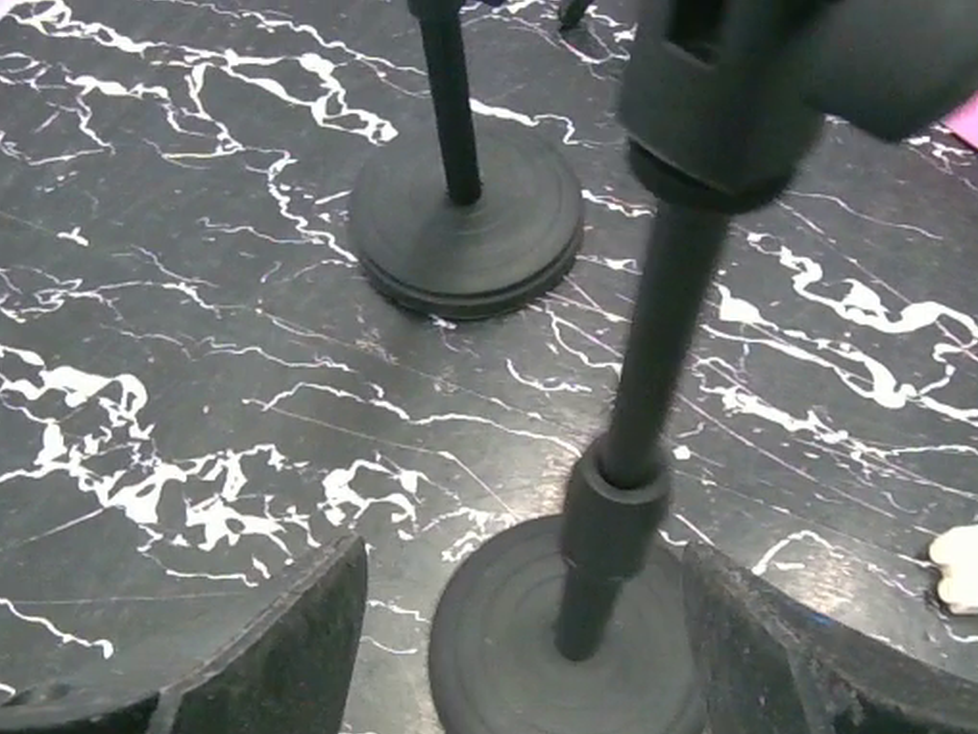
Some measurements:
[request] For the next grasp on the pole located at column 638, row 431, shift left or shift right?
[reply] Hmm, right.
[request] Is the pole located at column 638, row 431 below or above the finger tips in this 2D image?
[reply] In the 2D image, the pole located at column 638, row 431 is above the finger tips.
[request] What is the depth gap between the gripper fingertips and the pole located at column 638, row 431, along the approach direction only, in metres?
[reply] About 0.013 m, forward only.
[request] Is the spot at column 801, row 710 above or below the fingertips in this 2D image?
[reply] The spot at column 801, row 710 appears below the fingertips in the 2D image.
